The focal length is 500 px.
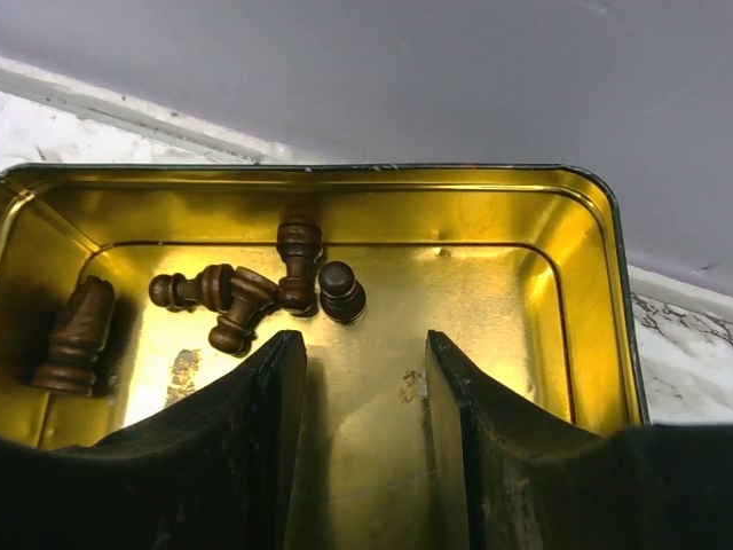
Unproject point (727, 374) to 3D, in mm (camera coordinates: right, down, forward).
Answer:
(120, 33, 160)

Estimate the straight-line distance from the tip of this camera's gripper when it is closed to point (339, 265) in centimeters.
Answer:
2.5

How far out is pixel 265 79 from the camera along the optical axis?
176mm

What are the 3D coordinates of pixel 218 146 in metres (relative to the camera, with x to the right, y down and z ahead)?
(-0.061, -0.053, 0.207)

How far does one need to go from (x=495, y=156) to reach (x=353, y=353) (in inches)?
3.19

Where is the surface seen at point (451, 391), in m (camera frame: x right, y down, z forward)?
(0.016, 0.022, 0.095)

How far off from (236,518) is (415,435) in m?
0.09

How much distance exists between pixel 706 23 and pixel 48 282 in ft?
0.61

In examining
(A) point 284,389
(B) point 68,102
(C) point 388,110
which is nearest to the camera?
(A) point 284,389

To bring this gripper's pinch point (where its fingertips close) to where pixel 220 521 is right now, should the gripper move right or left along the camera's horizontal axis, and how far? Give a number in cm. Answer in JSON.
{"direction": "left", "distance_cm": 2.1}

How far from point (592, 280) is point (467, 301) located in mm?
45

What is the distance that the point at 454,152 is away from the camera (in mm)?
172

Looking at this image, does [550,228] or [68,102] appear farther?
[68,102]

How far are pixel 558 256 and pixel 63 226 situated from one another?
15.9cm

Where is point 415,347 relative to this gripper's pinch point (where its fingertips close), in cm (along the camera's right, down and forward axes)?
(1.7, 0.5, 1.8)

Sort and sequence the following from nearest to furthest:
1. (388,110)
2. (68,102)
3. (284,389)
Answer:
(284,389) < (388,110) < (68,102)

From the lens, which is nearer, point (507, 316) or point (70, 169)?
point (70, 169)

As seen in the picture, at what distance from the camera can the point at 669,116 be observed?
12.4 centimetres

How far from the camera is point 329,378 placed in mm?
165

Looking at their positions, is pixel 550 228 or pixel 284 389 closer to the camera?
pixel 284 389

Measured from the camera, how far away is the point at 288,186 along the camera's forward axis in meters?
0.14

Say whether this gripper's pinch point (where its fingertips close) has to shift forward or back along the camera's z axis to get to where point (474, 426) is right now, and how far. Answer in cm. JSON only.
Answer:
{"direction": "back", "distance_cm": 7.2}

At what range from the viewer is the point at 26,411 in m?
0.15

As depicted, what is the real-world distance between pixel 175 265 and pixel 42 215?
43mm

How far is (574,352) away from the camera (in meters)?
0.15

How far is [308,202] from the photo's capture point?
0.15 meters

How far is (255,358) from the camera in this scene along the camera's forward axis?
11.7 centimetres
